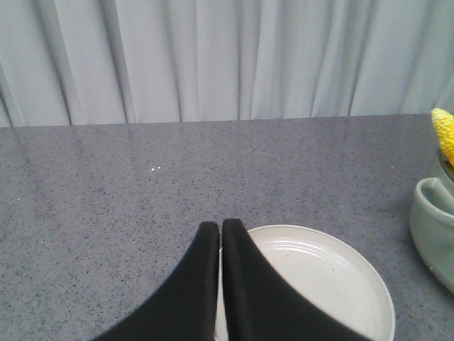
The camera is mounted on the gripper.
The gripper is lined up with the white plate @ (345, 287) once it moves fifteen centimetres to the right and twenty-one centimetres down.
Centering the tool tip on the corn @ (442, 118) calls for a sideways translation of twenty-four centimetres to the right.
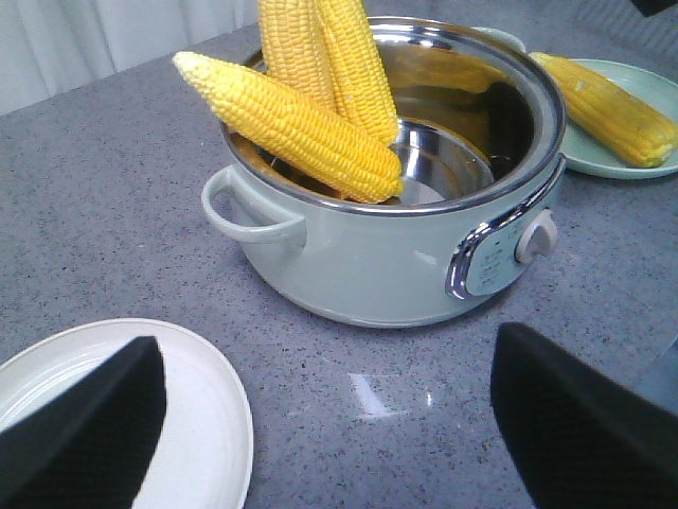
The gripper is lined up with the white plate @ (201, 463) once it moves eight centimetres to the left and eighteen centimetres down.
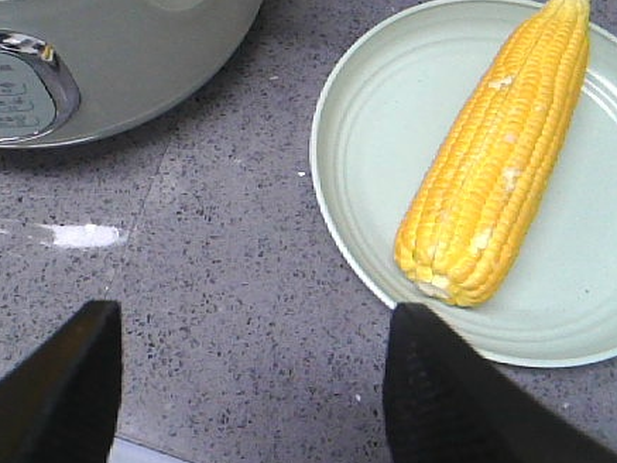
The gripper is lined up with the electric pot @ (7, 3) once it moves nine centimetres to the left and four centimetres up.
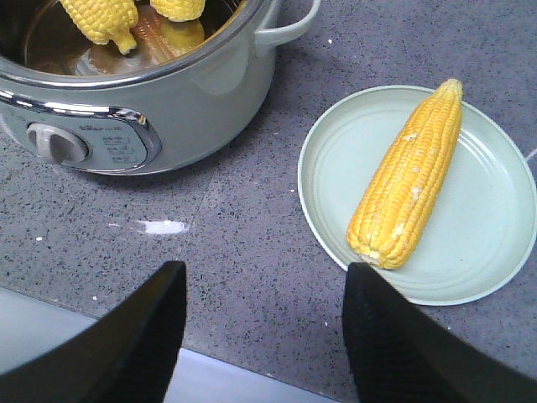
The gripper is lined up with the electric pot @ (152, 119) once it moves eight centimetres to the left and one centimetre up.
